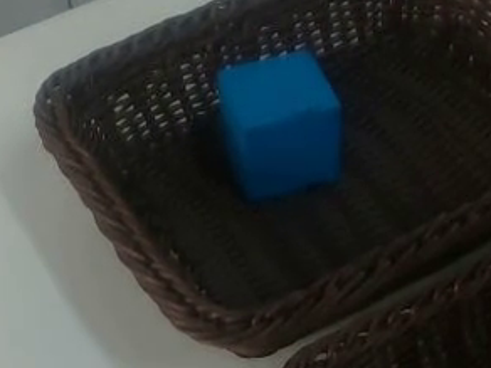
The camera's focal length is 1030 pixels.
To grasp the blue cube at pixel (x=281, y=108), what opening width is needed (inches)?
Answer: My estimate is 2.2 inches.
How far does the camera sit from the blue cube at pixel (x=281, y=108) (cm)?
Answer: Around 50.6 centimeters.
